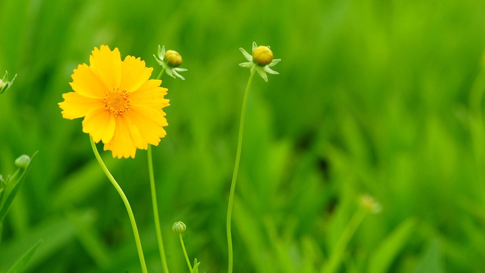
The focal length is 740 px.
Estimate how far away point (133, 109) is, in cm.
36.1
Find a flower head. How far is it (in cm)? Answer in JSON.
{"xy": [117, 102], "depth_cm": 35.8}
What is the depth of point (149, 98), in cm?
35.1
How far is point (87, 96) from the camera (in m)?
0.35
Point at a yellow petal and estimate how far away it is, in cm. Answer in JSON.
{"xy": [77, 105], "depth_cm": 34.9}
